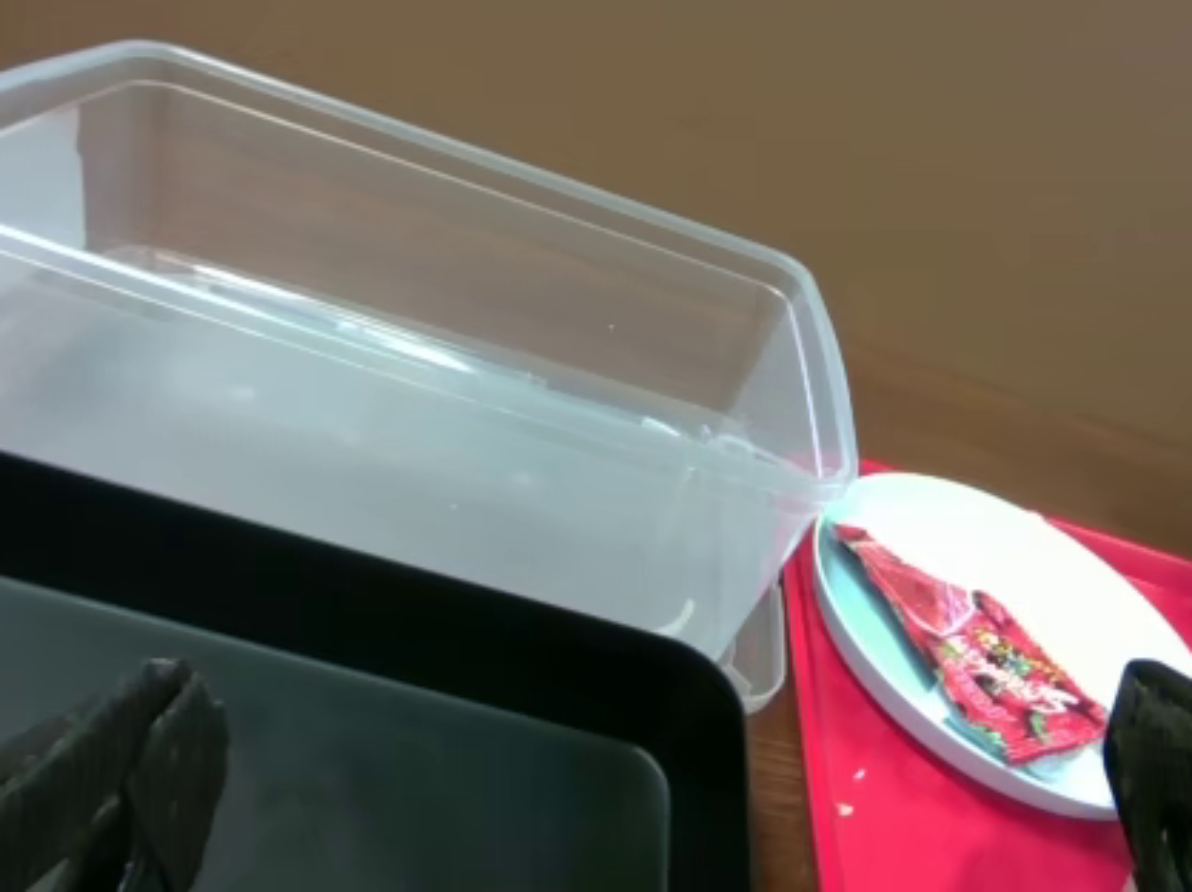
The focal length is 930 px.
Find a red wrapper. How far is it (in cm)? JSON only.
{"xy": [1036, 719], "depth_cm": 33.0}
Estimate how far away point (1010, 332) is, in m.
0.652
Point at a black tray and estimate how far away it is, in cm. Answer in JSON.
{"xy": [489, 745], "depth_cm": 28.1}
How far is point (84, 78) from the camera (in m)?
0.352
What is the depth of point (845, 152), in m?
0.586
